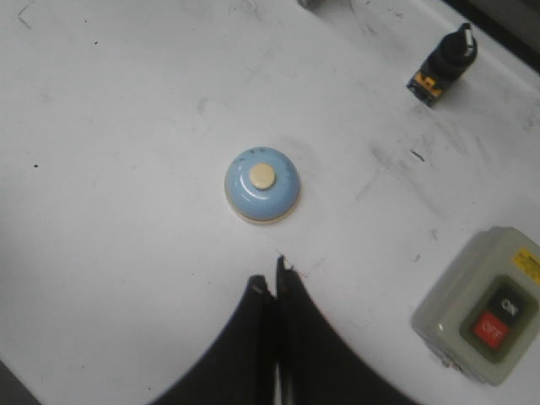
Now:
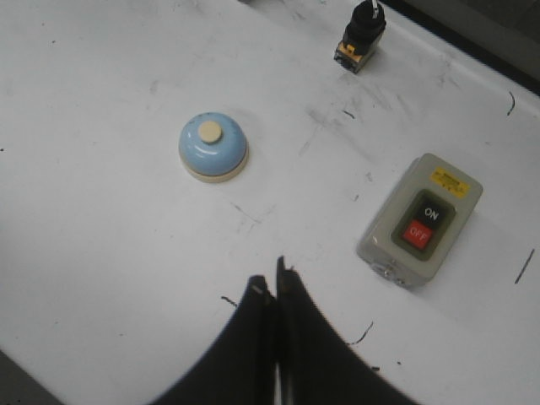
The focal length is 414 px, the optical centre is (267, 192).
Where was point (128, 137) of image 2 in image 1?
[169, 163]
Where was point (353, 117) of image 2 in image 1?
[423, 160]
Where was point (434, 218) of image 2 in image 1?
[512, 313]
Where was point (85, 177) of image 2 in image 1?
[120, 206]
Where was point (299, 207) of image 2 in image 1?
[350, 261]
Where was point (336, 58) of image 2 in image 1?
[409, 86]
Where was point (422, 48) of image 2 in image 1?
[513, 82]
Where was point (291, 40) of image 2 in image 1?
[360, 61]
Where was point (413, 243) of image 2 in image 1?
[485, 340]
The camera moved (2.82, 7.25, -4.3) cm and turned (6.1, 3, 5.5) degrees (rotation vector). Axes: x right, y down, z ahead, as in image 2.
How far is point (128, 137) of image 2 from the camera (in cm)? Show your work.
Same point in image 1: (169, 163)
Lens distortion: small
With the camera's turn undone = (169, 163) rotated by (-6.1, -3, -5.5) degrees = (146, 218)
Parallax in y = 218 - 137 = 81 px
Pixels from centre = 218 - 192 = 26 px
Depth = (focal length * move down - pixels from centre * move ahead) / parallax = (414 * 7.25 - 26 * (-4.3)) / 81 = (3001.5 - (-111.8)) / 81 = 3113.3 / 81 = 38.4 cm
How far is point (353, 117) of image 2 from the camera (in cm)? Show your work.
Same point in image 1: (423, 160)
Lens distortion: small
With the camera's turn undone = (423, 160) rotated by (-6.1, -3, -5.5) degrees = (397, 191)
Parallax in y = 191 - 117 = 74 px
Pixels from centre = 191 - 192 = -1 px
Depth = (focal length * move down - pixels from centre * move ahead) / parallax = (414 * 7.25 - (-1) * (-4.3)) / 74 = (3001.5 - 4.3) / 74 = 2997.2 / 74 = 40.5 cm
